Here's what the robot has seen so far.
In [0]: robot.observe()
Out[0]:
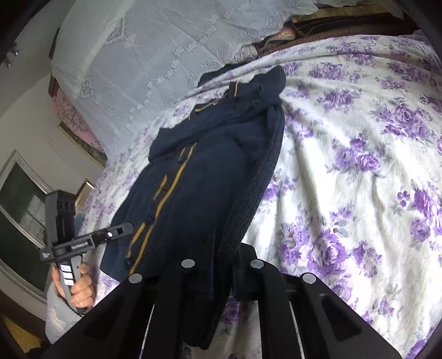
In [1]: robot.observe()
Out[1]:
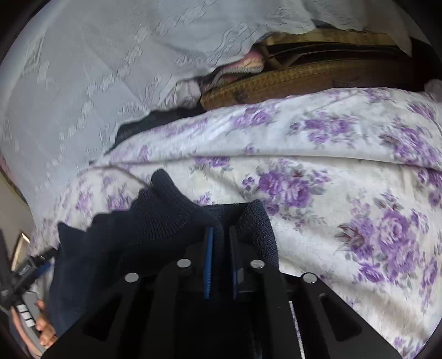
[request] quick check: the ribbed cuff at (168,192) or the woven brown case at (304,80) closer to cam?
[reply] The ribbed cuff.
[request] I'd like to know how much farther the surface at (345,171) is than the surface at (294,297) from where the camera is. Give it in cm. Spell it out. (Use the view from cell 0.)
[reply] Four centimetres.
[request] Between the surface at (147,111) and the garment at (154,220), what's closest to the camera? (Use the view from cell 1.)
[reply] The garment at (154,220).
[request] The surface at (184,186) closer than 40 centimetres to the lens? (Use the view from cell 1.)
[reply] Yes.
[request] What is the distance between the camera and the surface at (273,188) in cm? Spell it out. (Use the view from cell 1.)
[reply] Twelve centimetres.
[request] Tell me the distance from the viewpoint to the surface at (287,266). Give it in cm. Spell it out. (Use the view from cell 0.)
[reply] Ten centimetres.
